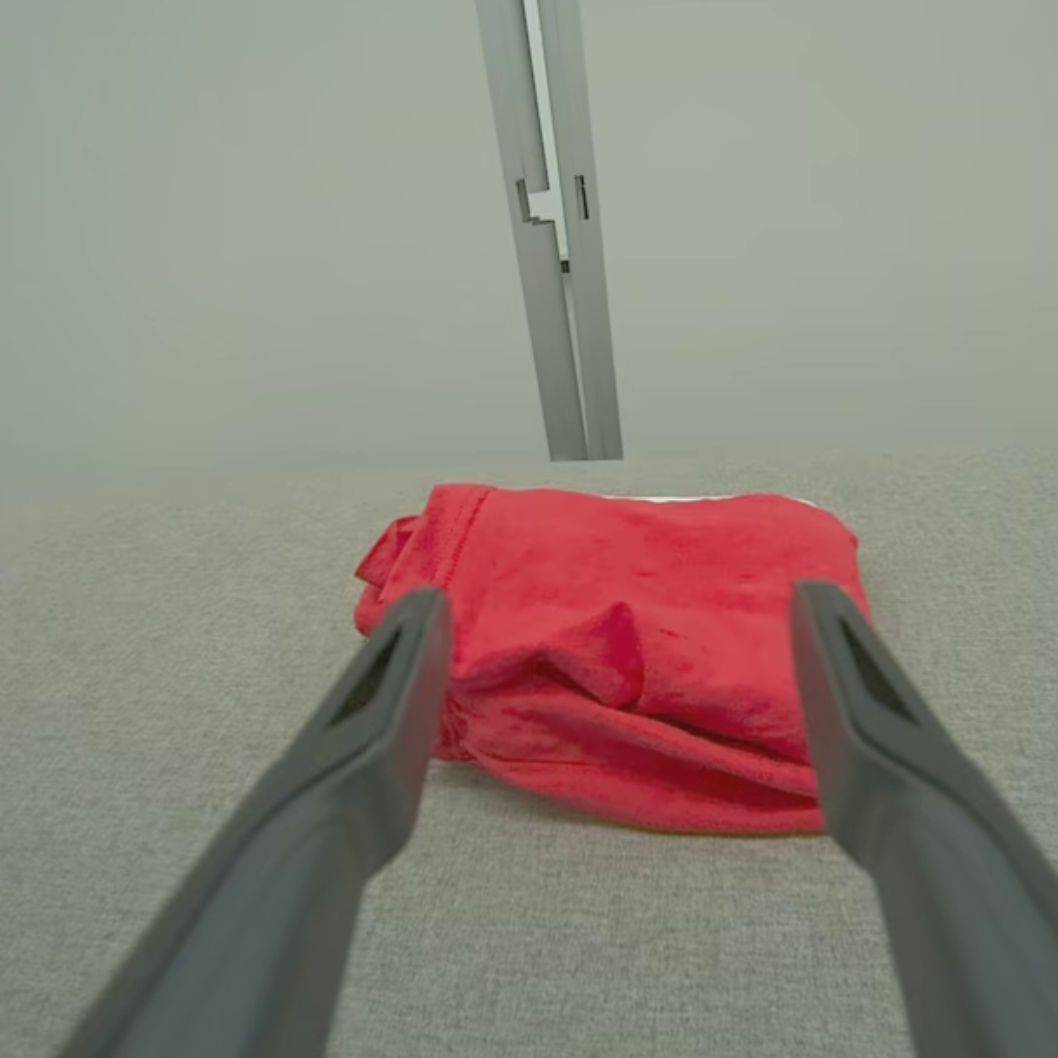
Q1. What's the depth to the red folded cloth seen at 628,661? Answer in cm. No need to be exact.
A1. Looks like 25 cm.

